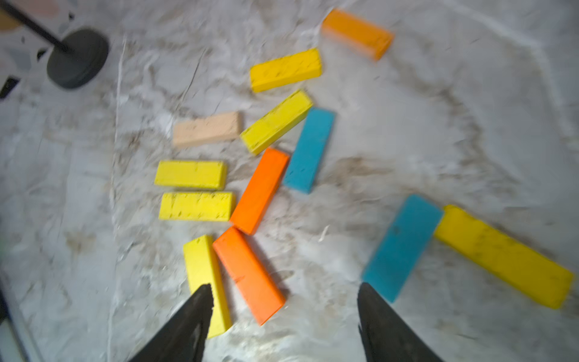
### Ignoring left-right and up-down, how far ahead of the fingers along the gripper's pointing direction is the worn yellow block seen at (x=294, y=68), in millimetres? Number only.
223

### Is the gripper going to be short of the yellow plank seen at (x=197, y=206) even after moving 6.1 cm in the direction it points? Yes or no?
Yes.

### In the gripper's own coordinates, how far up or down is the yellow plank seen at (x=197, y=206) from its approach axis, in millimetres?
down by 41

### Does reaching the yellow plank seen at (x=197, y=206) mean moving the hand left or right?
left

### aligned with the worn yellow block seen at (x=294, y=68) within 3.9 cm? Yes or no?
No.

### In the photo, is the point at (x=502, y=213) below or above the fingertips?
Above.

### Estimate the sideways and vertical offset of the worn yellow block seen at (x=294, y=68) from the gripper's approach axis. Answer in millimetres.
right by 9 / up by 90

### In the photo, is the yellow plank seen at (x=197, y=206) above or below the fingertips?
Above.

